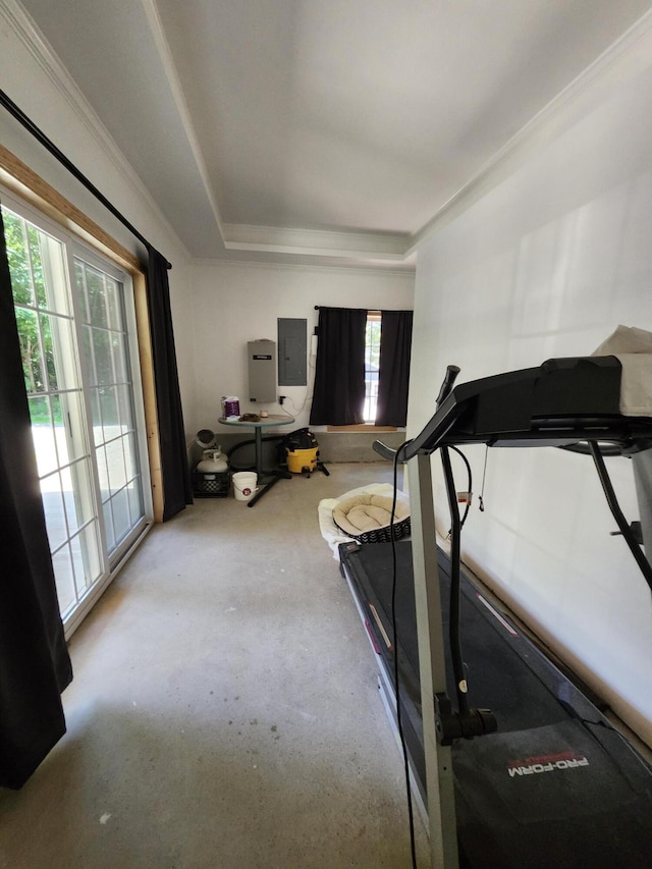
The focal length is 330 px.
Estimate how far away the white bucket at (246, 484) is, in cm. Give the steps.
Endpoints: (244, 471), (244, 501)
Real span ~ 30.9 cm
Span in pixels = 501 - 471 = 30 px
Depth = focal length * real span / span in pixels = 330 * 30.9 / 30 = 339.9 cm
